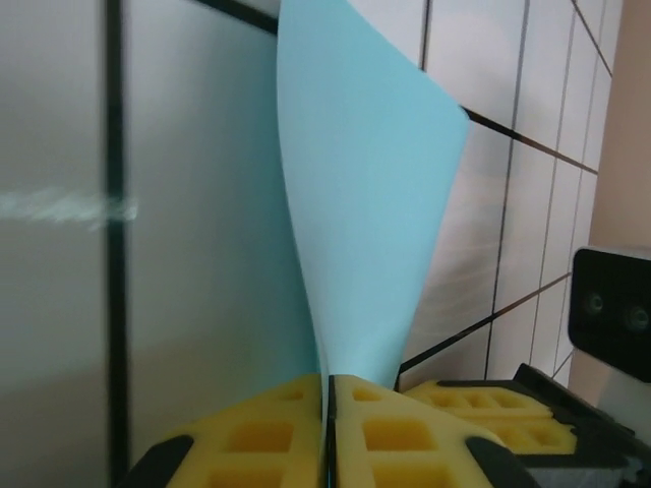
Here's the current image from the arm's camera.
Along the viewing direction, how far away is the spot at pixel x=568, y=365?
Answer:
451 mm
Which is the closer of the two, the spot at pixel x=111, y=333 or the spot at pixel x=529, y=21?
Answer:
The spot at pixel x=111, y=333
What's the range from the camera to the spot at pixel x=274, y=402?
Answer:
76 mm
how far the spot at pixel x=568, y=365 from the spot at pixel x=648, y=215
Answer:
191 mm
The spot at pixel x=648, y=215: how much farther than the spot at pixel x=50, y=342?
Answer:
381 mm
